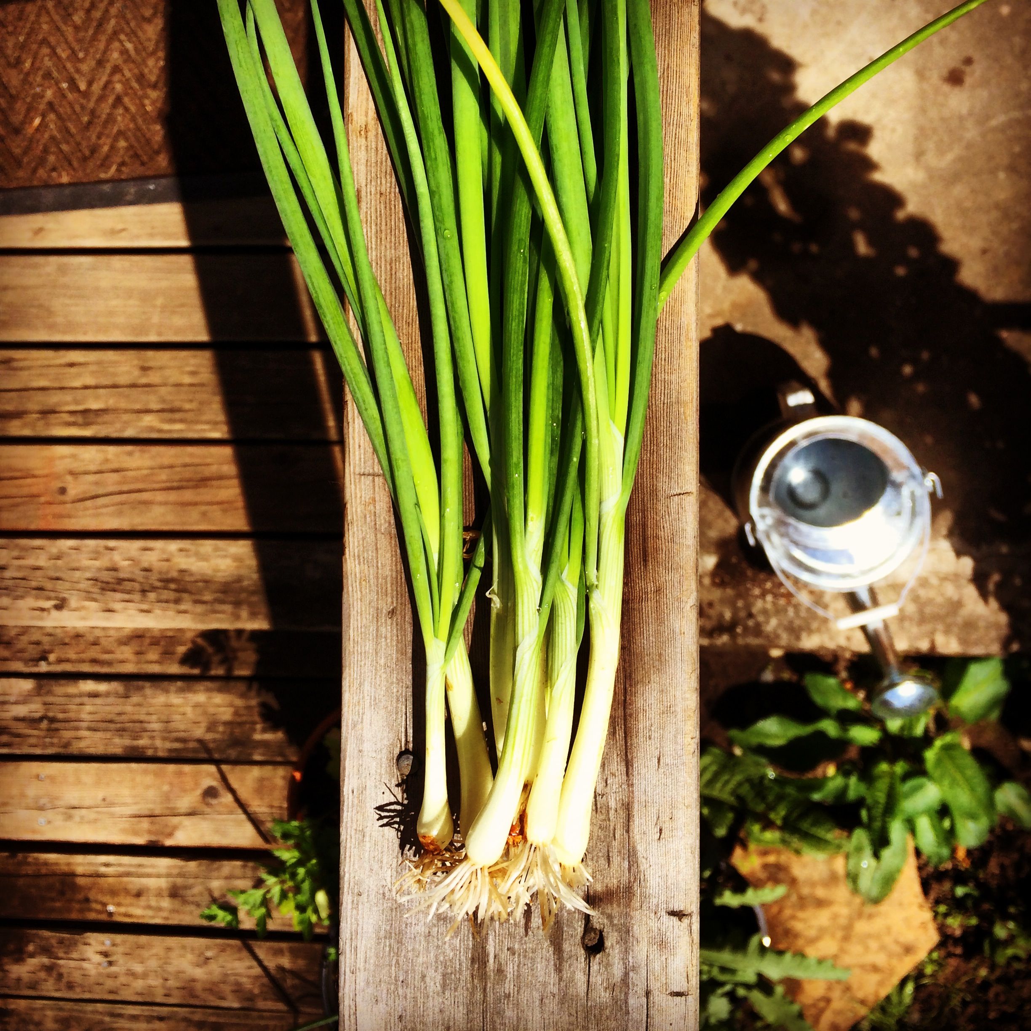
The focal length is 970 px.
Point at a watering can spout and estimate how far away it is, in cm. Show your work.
Location: (893, 675)
Edge pixels: (857, 590), (912, 716)
Size in the image = √((912 - 857)² + (716 - 590)²) = 137 px
True size ≈ 15.2 cm
Depth = focal length · true size / size in the image = 970 · 15.2 / 137 = 107.6 cm
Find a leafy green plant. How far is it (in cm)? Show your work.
Location: (290, 882)
Edge pixels: (233, 928), (336, 841)
Size in the image = √((336 - 233)² + (928 - 841)²) = 135 px
True size ≈ 14.1 cm
Depth = focal length · true size / size in the image = 970 · 14.1 / 135 = 101.3 cm
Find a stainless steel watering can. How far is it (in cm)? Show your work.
Location: (841, 525)
Edge pixels: (786, 385), (919, 710)
Size in the image = √((919 - 786)² + (710 - 385)²) = 351 px
True size ≈ 37.6 cm
Depth = focal length · true size / size in the image = 970 · 37.6 / 351 = 103.9 cm
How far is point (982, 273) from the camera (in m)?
1.217
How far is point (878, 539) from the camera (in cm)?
103.5
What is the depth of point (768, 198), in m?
1.213
